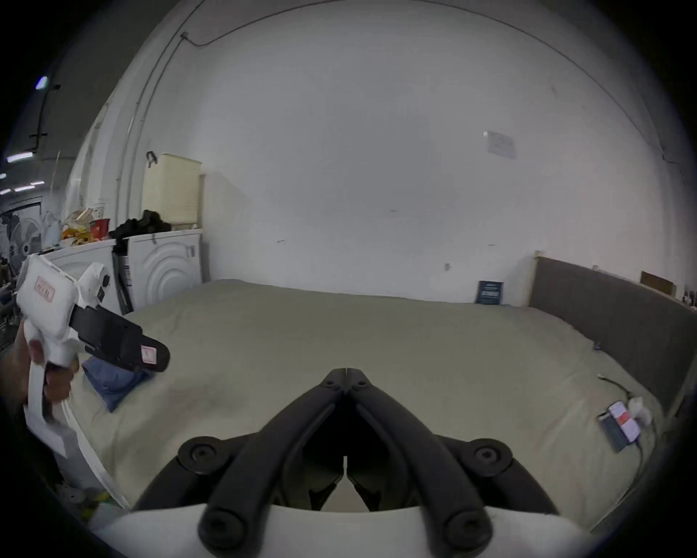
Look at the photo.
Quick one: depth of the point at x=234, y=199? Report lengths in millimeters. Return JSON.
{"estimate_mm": 1183}
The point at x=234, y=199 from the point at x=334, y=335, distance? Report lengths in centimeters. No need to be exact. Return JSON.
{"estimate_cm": 114}
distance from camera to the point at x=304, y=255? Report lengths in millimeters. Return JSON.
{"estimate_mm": 1181}
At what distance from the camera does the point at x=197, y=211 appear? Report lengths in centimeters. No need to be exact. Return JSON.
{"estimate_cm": 116}
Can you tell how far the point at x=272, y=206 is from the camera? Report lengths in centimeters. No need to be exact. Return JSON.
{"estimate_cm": 115}
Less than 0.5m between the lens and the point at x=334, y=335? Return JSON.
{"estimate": false}
